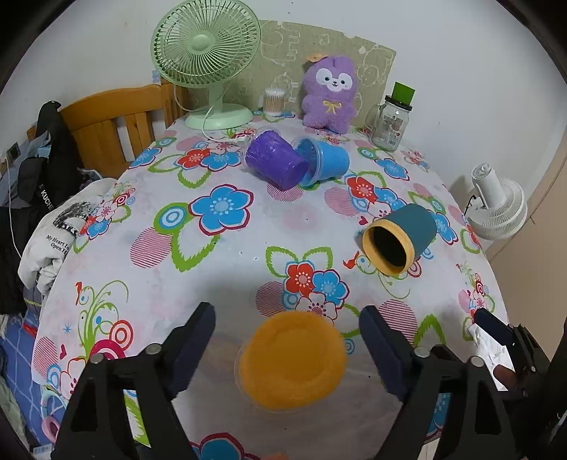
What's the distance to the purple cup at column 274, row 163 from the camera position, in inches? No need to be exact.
11 in.
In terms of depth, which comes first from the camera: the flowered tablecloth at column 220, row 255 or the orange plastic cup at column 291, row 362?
The orange plastic cup.
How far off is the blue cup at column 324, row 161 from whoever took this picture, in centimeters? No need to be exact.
28 cm.
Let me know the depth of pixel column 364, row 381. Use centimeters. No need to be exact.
16 cm.
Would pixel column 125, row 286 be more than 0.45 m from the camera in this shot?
No.
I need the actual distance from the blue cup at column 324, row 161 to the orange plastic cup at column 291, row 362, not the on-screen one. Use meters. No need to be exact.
0.26 m.
